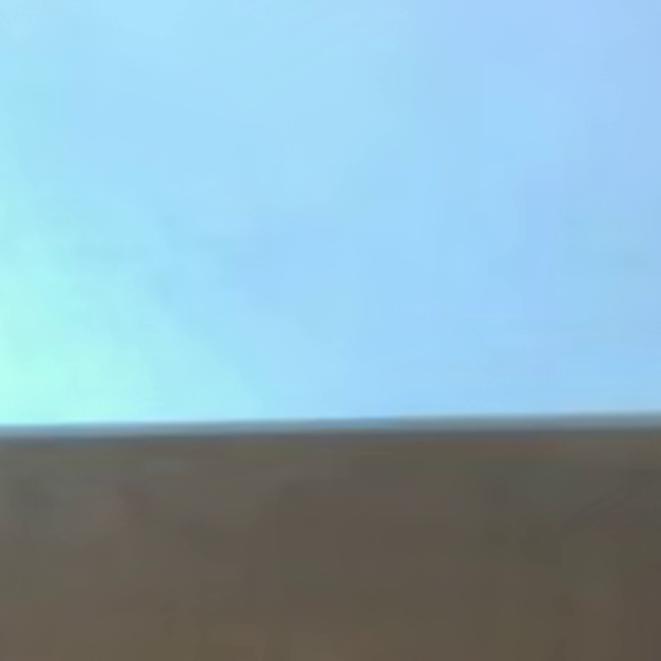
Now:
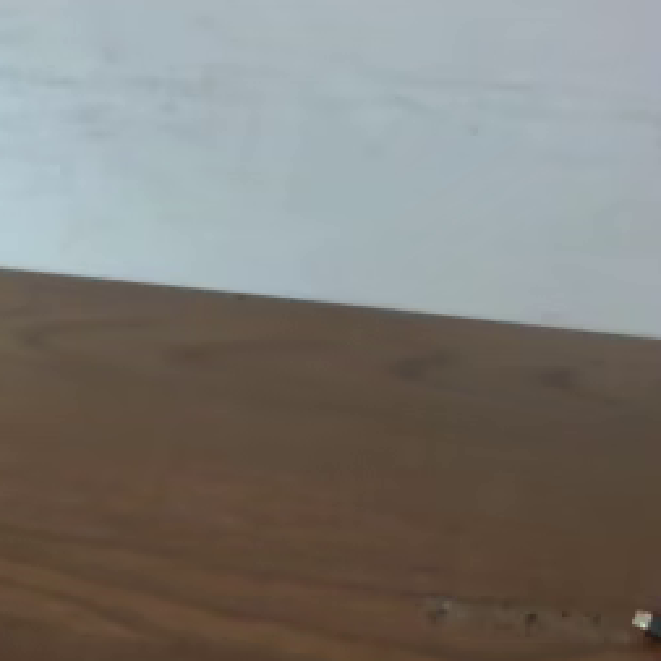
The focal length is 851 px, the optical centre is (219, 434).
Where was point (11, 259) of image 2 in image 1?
[116, 411]
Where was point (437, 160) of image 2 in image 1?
[505, 281]
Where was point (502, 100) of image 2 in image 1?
[560, 220]
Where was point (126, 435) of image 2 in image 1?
[238, 584]
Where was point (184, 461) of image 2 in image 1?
[293, 606]
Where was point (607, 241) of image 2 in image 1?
out of view
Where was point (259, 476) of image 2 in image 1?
[366, 617]
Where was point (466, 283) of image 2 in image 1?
[549, 390]
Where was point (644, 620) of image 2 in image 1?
out of view
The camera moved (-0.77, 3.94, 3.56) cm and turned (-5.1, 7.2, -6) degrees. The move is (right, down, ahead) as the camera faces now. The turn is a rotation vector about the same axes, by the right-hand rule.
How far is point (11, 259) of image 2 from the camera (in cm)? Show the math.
In image 1: (116, 411)
Lens distortion: small
Corrected for the turn = (116, 411) rotated by (5.1, -7.2, 6) degrees = (11, 317)
Shift in y = 317 - 259 = 58 px
Pixels from centre = 317 - 434 = -117 px
Depth = (focal length · move down - pixels from centre · move ahead) / shift = (851 · 3.94 - (-117) · 3.56) / 58 = (3352.94 - (-416.52)) / 58 = 3769.46 / 58 = 65.0 cm
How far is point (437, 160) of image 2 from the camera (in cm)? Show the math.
In image 1: (505, 281)
Lens distortion: small
Corrected for the turn = (505, 281) rotated by (5.1, -7.2, 6) degrees = (412, 233)
Shift in y = 233 - 160 = 73 px
Pixels from centre = 233 - 434 = -201 px
Depth = (focal length · move down - pixels from centre · move ahead) / shift = (851 · 3.94 - (-201) · 3.56) / 73 = (3352.94 - (-715.56)) / 73 = 4068.5 / 73 = 55.7 cm
